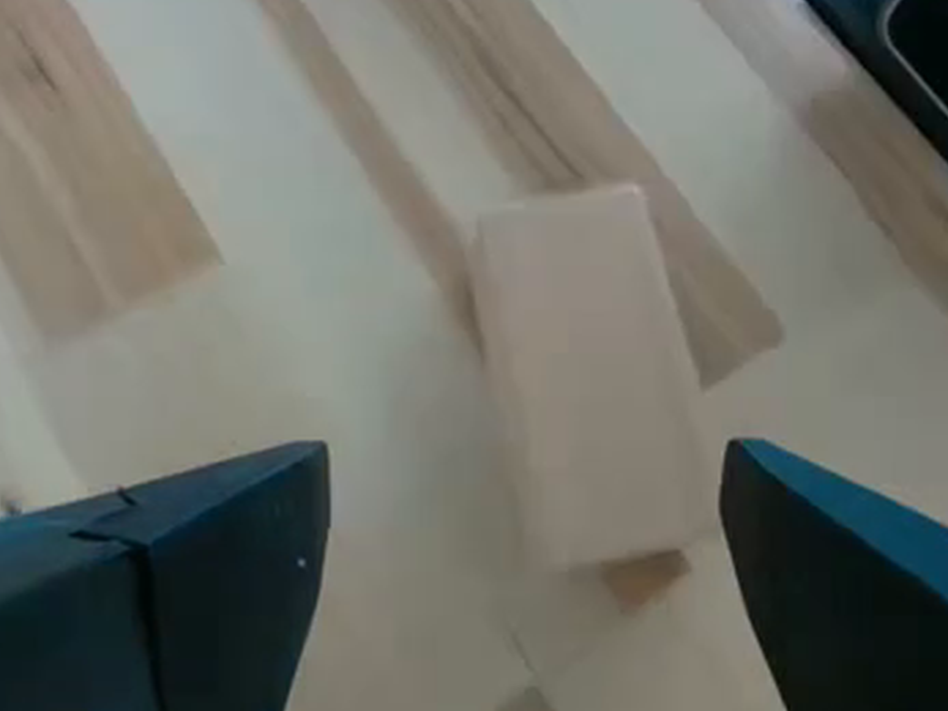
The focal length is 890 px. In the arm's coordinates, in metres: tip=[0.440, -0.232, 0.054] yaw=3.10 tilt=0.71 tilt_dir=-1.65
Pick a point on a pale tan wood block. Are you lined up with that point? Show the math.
Pale tan wood block: at (588, 417)
Spot straight below the gripper: (493, 540)
Error right in the image ~ 0.013 m
Error up in the image ~ 0.017 m
Image right, in the arm's axes = (cos(yaw), sin(yaw)) = (cos(3.10), sin(3.10)) = (-0.999, 0.042)
Image up, in the arm's axes = (-sin(yaw), cos(yaw)) = (-0.042, -0.999)
Move = error right * image right + error up * image up = 0.013 * (-0.999, 0.042) + 0.017 * (-0.042, -0.999) = (-0.014, -0.016) m
Target = tip + move = (0.440, -0.232) + (-0.014, -0.016) = (0.426, -0.248) m
Length of the move = sqrt((-0.014)**2 + (-0.016)**2) = 0.021 m
Lined up (within 0.02 m)? 0.021 >= 0.02, so no
